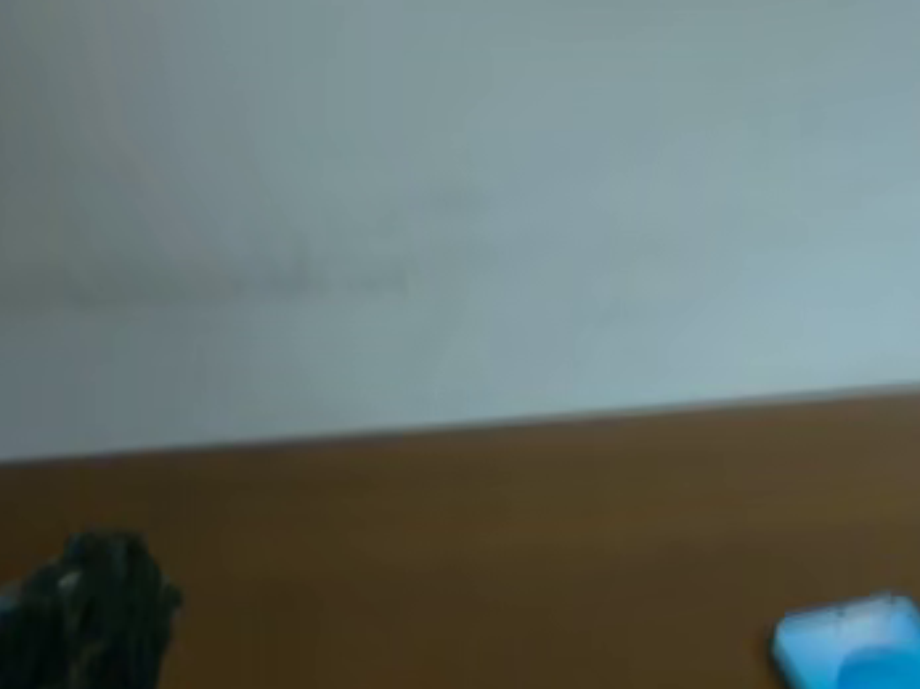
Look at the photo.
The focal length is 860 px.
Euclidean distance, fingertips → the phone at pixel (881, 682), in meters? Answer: 0.362
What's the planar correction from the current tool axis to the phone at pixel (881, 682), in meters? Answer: right by 0.141 and down by 0.269
